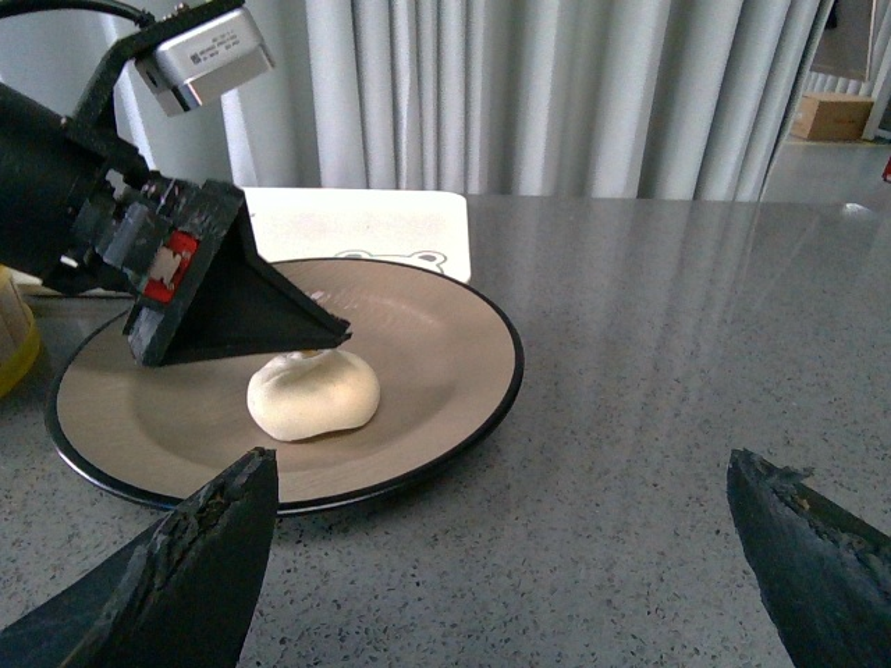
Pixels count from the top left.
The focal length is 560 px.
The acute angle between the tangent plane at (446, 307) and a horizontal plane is 30°.
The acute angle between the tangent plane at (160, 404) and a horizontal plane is 42°.
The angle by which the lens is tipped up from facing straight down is 60°.
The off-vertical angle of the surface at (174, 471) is 68°.
